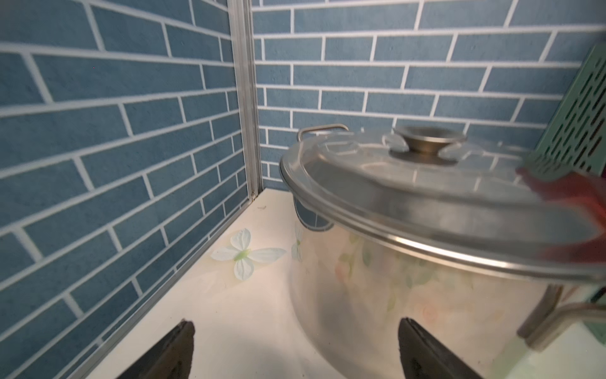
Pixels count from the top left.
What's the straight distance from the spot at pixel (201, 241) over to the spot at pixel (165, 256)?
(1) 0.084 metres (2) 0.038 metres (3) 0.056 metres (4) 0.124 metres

1

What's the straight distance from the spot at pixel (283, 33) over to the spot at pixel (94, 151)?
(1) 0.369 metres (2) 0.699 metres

1

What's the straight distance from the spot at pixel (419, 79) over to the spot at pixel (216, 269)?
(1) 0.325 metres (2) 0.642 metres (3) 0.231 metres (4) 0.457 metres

4

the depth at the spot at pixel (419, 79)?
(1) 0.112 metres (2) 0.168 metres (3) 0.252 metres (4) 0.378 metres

4

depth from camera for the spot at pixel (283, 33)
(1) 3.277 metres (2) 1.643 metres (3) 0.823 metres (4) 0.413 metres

4

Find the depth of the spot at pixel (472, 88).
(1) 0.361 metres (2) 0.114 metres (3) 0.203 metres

1

